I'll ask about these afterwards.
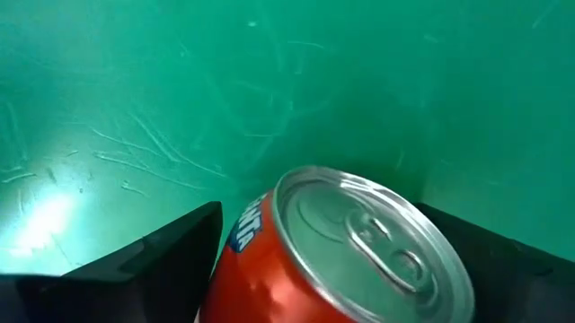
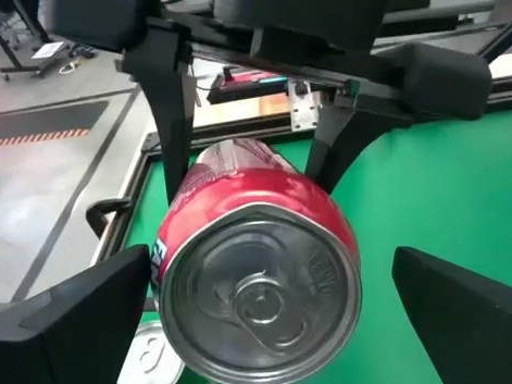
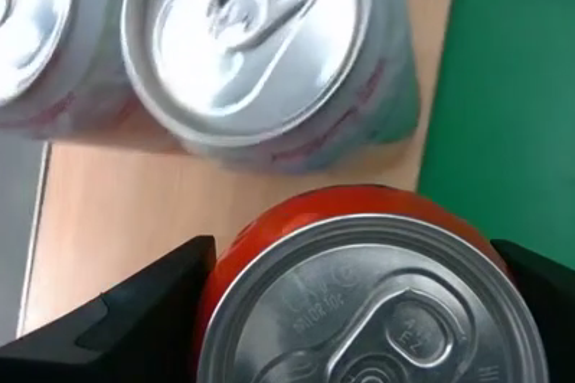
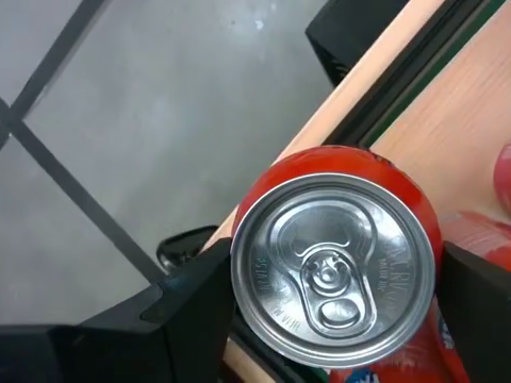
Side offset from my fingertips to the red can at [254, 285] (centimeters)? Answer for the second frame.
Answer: left 0.6 cm
